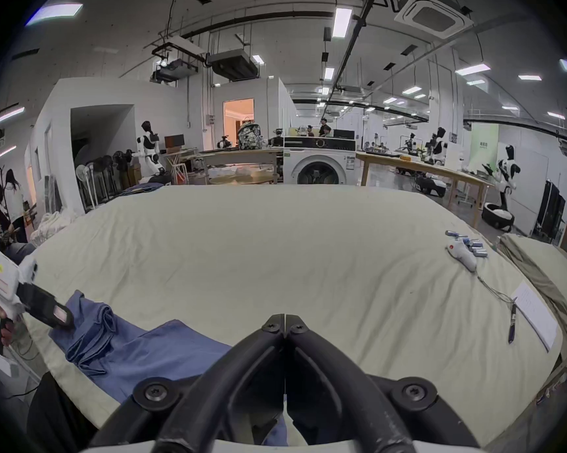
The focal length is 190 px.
Check whether the distance from the camera to pixel (360, 208) exceeds 53 cm.
(1) Yes
(2) No
Answer:
(1)
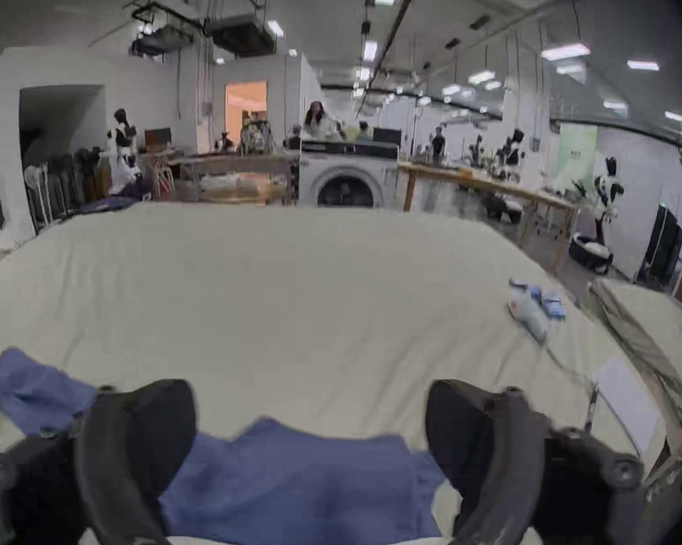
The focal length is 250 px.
Check whether the distance from the camera to pixel (274, 422) exceeds 10 cm.
(1) No
(2) Yes
Answer:
(2)
